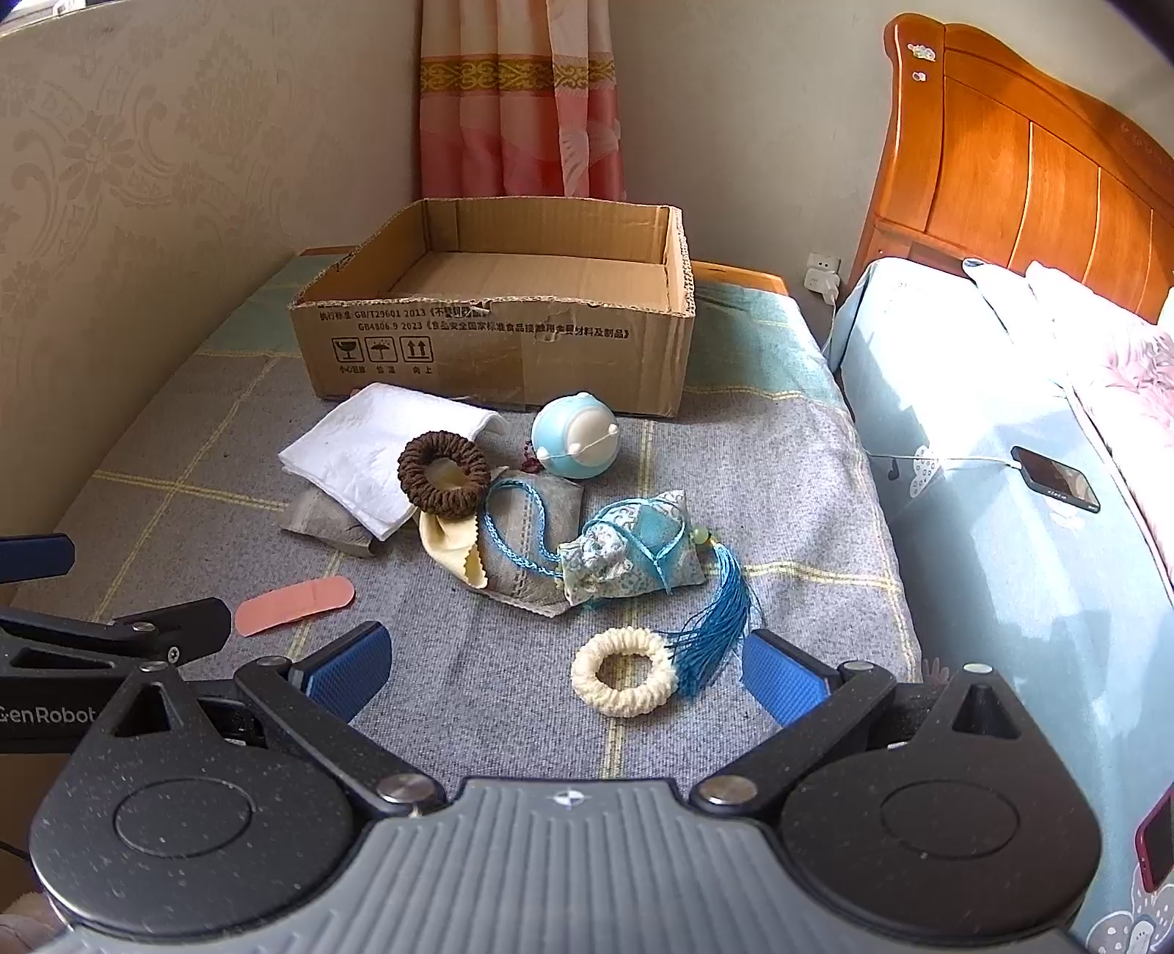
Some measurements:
(1) How wide is the light blue round plush toy from the gripper's point of view?
Solution: 4.5 cm
